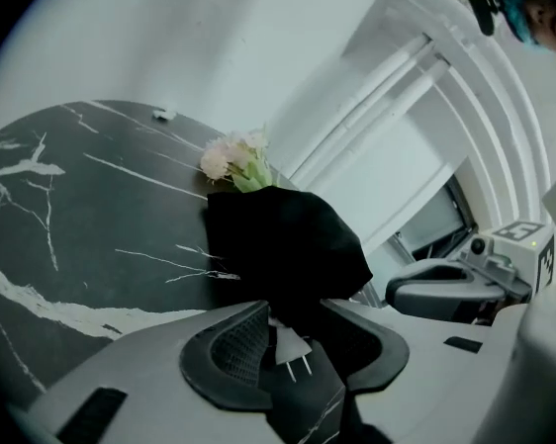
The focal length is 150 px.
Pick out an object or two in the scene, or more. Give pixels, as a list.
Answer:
- white plug [291, 346]

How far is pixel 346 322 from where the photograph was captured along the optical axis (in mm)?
70

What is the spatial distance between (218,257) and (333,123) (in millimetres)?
810

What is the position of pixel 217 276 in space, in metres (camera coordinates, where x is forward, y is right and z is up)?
(0.119, -0.052, -0.046)

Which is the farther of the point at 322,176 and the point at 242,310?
the point at 322,176

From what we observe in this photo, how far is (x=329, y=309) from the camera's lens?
0.296 ft

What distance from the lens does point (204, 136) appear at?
338 millimetres

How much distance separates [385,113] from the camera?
0.554 m

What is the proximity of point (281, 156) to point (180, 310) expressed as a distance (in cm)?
89.4

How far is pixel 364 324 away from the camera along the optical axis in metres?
0.058

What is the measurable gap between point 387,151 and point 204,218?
1077 mm

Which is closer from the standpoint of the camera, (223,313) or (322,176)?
(223,313)

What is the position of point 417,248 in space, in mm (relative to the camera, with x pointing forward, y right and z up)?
(1394, 1734, -322)

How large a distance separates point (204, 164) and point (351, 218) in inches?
38.93

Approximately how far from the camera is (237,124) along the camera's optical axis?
24.06 inches

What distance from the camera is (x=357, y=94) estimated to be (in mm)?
557

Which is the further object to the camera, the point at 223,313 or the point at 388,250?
the point at 388,250

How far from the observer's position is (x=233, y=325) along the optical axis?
7.0 cm
